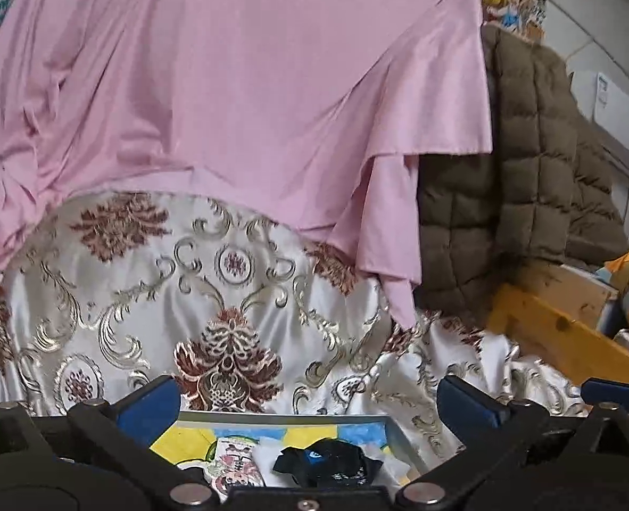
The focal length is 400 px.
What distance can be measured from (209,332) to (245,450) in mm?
175

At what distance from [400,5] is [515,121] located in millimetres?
545

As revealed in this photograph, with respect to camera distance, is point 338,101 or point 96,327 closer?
point 96,327

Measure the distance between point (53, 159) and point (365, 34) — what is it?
82.9 cm

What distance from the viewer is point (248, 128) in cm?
90.3

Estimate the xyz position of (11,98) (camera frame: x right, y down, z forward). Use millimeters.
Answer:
(-716, -392, 693)

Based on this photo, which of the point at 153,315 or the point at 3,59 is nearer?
the point at 153,315

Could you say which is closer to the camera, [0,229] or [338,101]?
[0,229]

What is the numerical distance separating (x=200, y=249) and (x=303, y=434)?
309 mm

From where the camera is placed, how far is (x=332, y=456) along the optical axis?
0.378 metres

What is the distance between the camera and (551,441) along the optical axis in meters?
0.076

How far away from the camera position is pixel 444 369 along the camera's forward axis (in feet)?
1.997

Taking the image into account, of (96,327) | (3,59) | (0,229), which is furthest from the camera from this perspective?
(3,59)

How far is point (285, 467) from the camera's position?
0.361 meters

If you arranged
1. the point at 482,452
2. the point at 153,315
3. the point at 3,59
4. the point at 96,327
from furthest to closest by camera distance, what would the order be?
the point at 3,59
the point at 153,315
the point at 96,327
the point at 482,452

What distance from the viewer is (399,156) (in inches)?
29.22

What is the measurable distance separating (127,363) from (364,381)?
329 millimetres

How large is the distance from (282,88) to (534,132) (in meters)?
0.584

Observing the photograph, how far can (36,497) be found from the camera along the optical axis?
0.045 meters

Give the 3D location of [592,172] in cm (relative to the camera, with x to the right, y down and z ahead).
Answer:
(64.7, -20.6, 75.4)

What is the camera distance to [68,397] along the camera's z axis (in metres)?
0.373

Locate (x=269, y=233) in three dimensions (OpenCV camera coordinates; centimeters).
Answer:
(-7.6, -3.7, 67.6)

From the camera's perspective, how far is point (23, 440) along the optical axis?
0.213 feet
